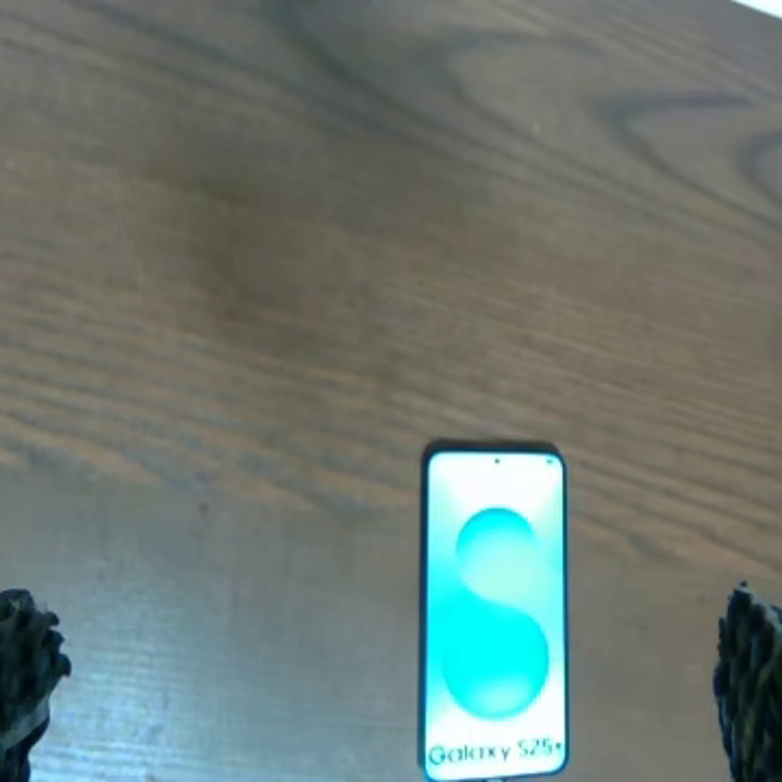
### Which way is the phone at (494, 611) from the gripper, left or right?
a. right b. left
a

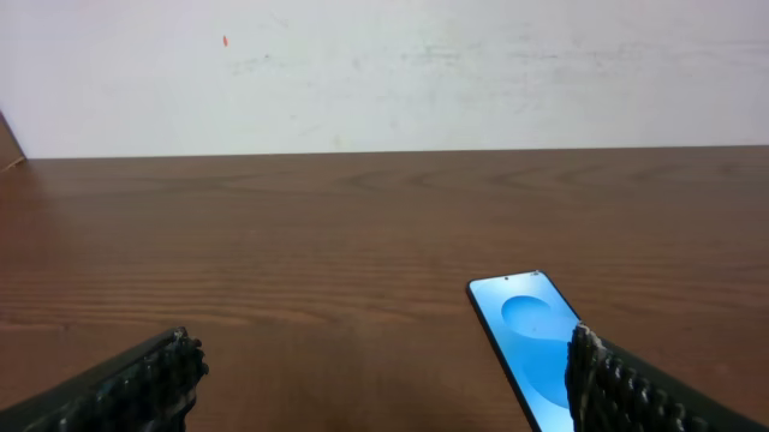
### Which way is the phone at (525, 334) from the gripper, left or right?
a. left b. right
b

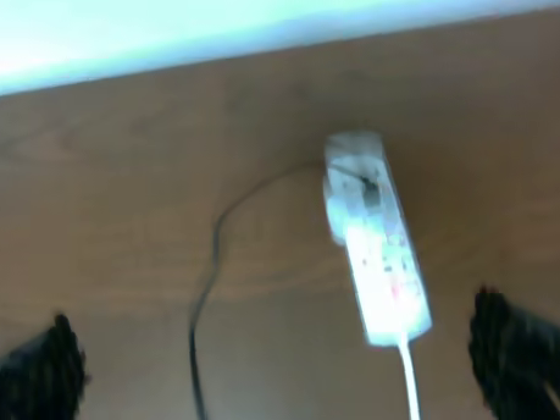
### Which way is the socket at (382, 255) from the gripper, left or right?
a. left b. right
b

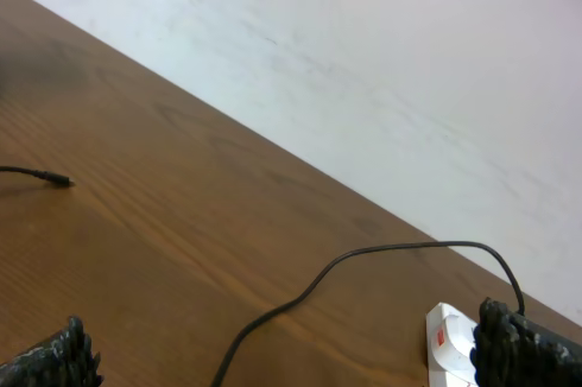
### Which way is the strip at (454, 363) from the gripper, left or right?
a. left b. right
b

